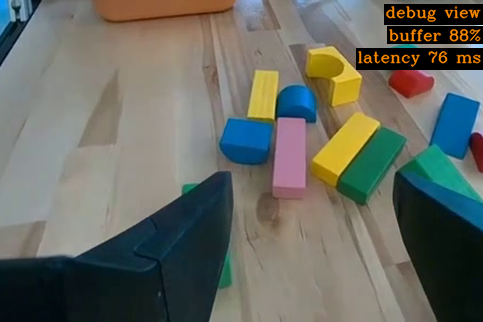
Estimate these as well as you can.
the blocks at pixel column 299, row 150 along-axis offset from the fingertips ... 0.166m
